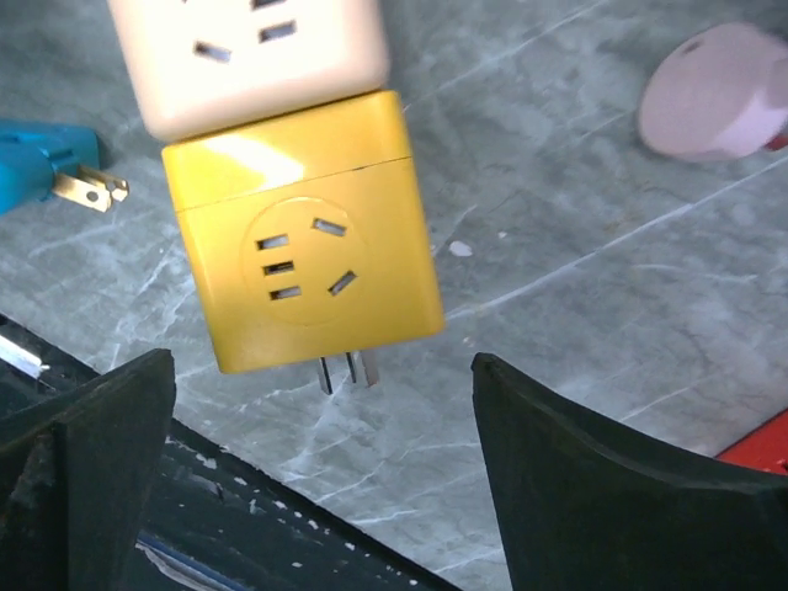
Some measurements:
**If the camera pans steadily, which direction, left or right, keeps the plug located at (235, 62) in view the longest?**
Left

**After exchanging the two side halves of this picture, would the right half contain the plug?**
Yes

